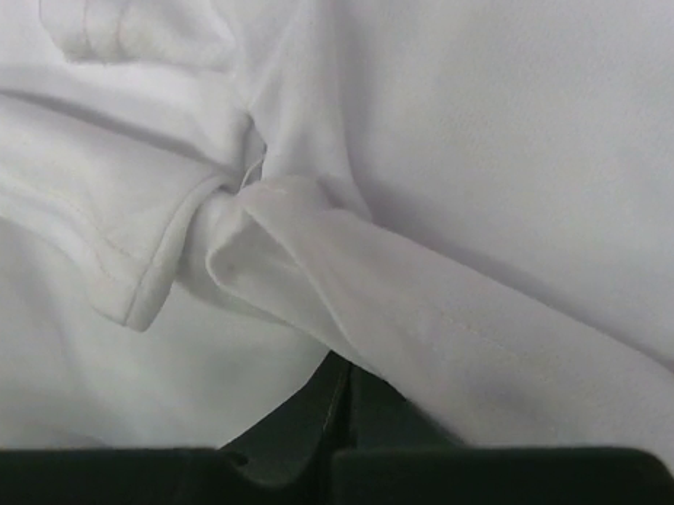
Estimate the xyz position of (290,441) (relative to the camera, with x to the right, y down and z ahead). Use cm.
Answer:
(-0.7, 2.7, 8.2)

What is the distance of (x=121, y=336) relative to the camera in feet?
0.618

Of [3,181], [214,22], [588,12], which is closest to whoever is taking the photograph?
[588,12]

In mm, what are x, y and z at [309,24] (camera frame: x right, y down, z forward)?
(-6, -50, 127)

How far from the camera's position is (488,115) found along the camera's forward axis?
124 millimetres

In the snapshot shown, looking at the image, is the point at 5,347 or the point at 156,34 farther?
the point at 5,347

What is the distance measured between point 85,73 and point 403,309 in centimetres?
11.7

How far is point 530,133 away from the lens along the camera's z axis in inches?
4.76

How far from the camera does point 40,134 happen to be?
0.153 m

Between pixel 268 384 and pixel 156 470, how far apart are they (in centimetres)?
13.4

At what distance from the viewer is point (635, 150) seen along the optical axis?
4.44 inches

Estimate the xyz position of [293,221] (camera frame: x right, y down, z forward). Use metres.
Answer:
(-0.009, -0.007, 0.126)

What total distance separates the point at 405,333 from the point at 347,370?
0.048 ft

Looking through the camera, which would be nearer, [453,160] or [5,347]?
[453,160]

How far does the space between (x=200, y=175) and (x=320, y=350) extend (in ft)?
0.178

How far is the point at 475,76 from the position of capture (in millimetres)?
123

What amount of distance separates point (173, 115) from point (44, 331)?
0.099 metres

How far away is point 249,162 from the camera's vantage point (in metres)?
0.147

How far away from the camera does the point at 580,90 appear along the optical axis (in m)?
0.115

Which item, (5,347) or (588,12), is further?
(5,347)

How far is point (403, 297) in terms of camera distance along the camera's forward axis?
0.123m

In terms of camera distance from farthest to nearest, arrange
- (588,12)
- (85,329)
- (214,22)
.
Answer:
(85,329)
(214,22)
(588,12)

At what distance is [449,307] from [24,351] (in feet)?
0.536
